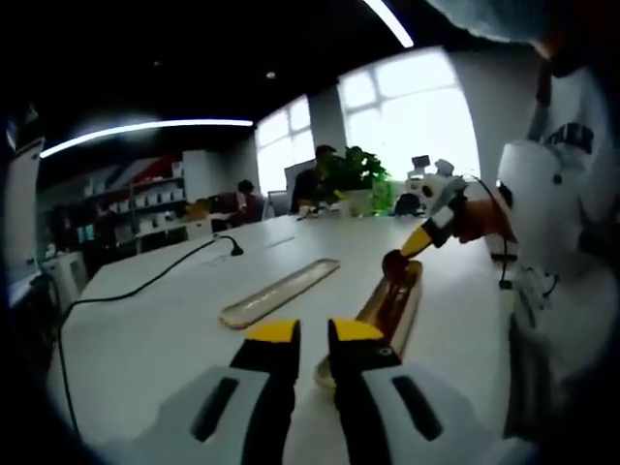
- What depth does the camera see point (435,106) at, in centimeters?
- 179.3 cm
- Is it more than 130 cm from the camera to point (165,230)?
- yep
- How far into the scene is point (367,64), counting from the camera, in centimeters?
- 215.6 cm
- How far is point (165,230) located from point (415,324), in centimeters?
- 315.6 cm
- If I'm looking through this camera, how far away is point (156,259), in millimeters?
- 597 mm
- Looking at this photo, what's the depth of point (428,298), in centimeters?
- 22.1 cm
